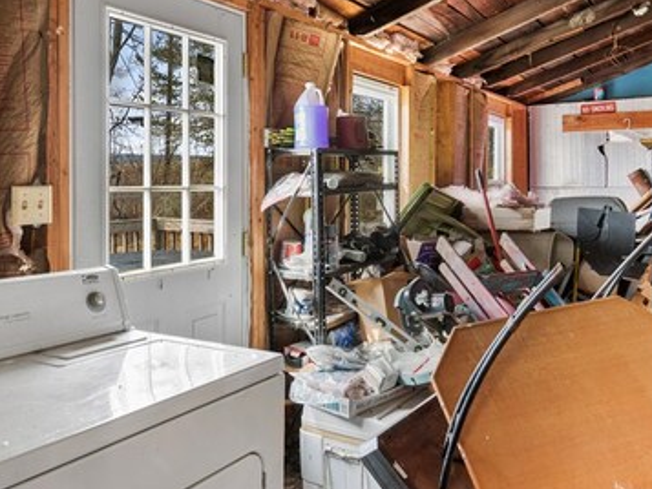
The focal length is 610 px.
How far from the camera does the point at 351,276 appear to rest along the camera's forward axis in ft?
10.8

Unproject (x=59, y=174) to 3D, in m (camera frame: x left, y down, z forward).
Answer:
(0.86, -0.24, 2.04)

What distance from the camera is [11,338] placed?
54.6 inches

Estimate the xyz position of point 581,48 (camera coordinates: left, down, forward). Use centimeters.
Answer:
(-227, -174, 508)

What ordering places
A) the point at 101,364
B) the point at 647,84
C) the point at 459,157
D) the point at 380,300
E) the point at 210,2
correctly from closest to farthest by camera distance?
the point at 101,364 → the point at 210,2 → the point at 380,300 → the point at 459,157 → the point at 647,84

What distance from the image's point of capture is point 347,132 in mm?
2956

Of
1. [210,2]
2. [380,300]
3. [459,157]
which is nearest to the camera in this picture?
[210,2]

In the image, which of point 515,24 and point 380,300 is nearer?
point 380,300

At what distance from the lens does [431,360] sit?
2.38 meters

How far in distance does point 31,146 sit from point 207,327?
1084mm

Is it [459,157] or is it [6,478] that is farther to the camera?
[459,157]

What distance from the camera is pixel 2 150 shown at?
1.91m

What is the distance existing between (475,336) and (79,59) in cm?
171

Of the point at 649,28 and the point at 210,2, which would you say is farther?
the point at 649,28

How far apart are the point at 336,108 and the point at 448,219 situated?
102 cm

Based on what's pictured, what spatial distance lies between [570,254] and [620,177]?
3.34 meters

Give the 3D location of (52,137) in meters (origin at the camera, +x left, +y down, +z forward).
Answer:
(0.88, -0.35, 2.02)

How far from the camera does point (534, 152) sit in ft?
22.7

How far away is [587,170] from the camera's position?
6657 millimetres

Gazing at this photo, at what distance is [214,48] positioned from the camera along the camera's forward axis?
2.65 meters

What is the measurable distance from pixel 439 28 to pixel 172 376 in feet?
11.3

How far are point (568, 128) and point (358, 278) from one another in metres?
4.28

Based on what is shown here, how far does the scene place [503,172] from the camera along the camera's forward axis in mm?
6546
